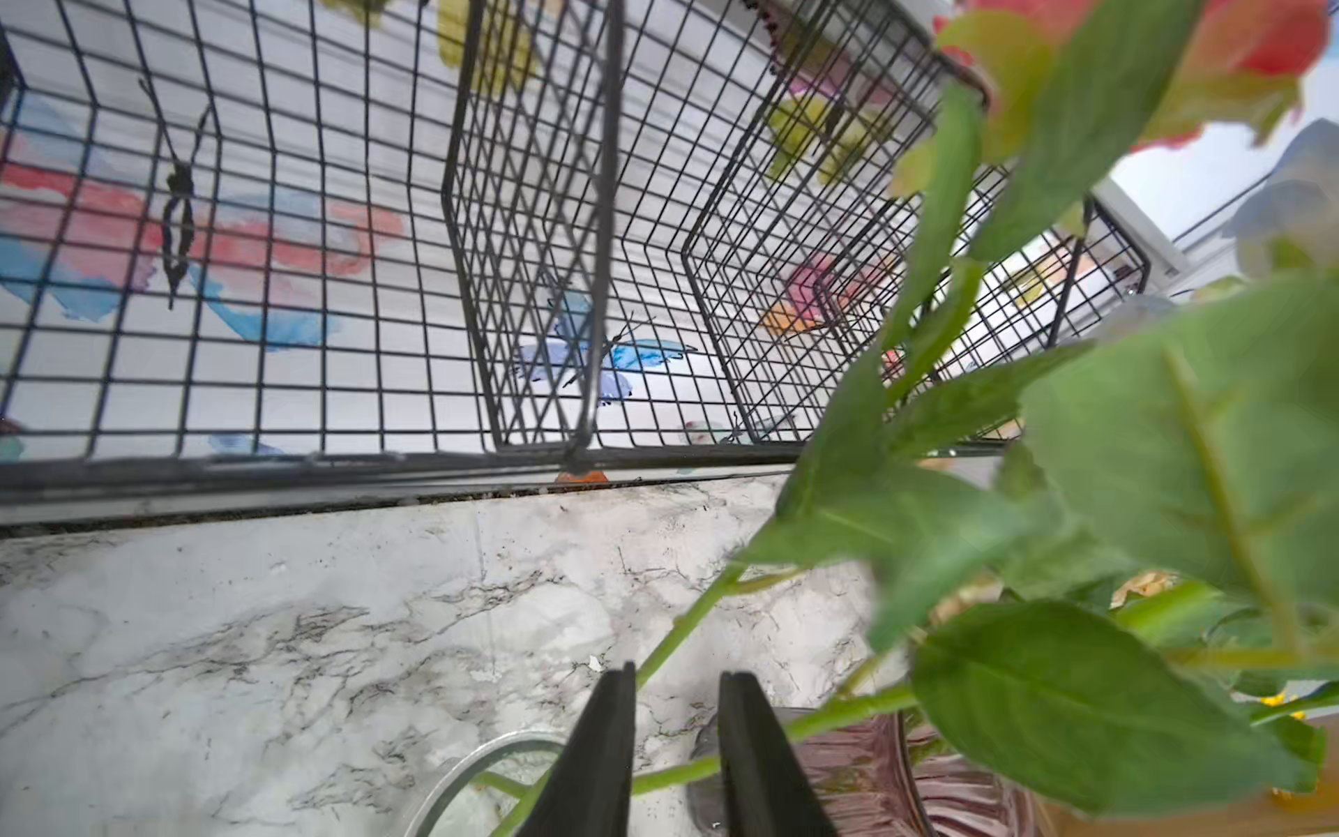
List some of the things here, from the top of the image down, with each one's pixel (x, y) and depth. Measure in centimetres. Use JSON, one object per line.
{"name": "pink artificial flower", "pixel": [827, 69], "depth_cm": 21.2}
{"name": "pink artificial flower", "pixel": [808, 298], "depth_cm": 36.0}

